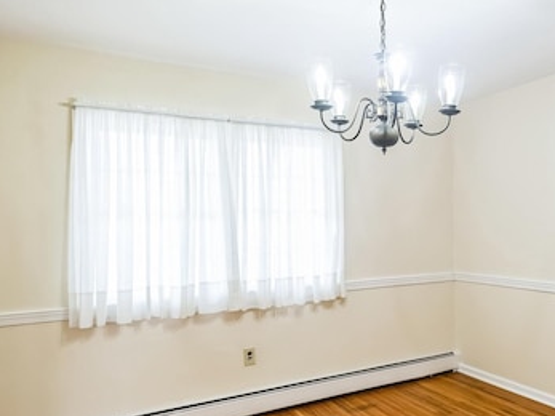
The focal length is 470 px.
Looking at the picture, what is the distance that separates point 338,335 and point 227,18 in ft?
8.05

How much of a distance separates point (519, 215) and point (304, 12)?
233 centimetres

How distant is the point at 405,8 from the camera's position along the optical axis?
7.85 feet

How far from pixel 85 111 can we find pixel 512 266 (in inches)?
129

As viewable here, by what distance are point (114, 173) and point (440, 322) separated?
2962mm

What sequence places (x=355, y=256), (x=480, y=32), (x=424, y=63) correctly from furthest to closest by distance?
(x=355, y=256) > (x=424, y=63) > (x=480, y=32)

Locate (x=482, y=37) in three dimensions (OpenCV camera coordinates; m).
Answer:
(1.23, -1.02, 2.67)

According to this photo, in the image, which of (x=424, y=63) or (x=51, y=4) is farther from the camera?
(x=424, y=63)

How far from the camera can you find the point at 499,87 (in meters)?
3.60

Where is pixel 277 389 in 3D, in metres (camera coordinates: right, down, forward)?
(0.02, 1.36, 3.52)

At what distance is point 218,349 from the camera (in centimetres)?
341

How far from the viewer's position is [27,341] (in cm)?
305

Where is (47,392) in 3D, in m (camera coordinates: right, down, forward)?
(-1.32, 1.10, 3.05)

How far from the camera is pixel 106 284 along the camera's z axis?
315 cm

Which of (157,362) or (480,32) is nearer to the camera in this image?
(480,32)

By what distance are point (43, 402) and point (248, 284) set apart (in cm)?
137

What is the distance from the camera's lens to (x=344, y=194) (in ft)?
12.6

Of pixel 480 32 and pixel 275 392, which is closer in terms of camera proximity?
pixel 480 32

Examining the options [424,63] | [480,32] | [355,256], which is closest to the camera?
[480,32]

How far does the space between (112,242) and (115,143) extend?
0.62m

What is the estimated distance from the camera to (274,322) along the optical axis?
3576 millimetres

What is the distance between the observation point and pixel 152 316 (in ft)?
10.6

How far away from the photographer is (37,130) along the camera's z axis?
311cm
